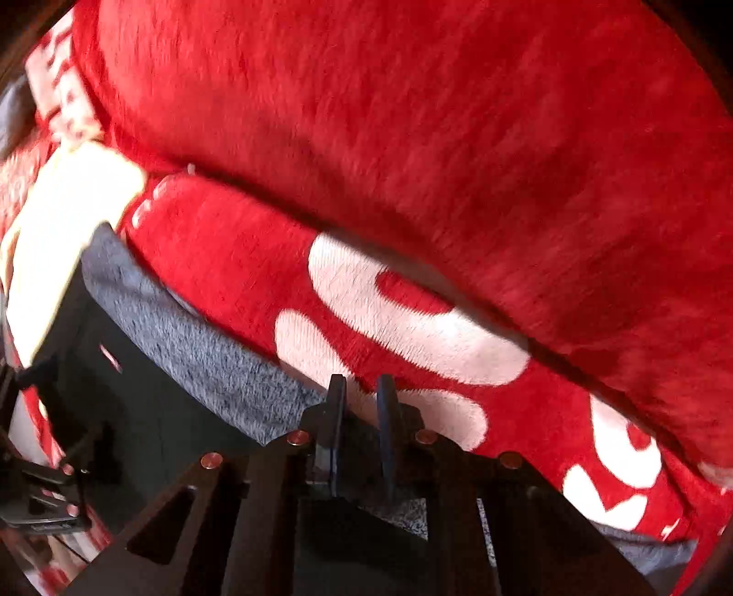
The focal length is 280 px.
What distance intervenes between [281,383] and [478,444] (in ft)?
0.369

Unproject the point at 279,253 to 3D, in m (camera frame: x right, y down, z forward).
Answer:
(-0.050, -0.038, 0.167)

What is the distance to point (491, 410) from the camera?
5.46 inches

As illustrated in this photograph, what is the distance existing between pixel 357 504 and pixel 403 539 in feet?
0.104

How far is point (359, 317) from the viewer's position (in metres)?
0.156

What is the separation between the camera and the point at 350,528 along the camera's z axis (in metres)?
0.113

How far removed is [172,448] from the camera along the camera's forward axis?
0.130m

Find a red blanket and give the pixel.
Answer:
(412, 138)

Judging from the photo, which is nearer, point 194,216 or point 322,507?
point 322,507

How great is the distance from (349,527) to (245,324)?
13.1 cm

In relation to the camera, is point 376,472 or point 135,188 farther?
point 135,188

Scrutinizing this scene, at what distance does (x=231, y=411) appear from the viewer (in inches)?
5.23

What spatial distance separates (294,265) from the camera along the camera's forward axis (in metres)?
0.165

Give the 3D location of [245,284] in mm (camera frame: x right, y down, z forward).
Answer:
(-73, -19, 168)

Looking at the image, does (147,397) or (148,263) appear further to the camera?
(148,263)

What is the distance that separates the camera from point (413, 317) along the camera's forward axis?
153 mm

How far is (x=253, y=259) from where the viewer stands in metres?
0.169

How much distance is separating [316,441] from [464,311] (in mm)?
106
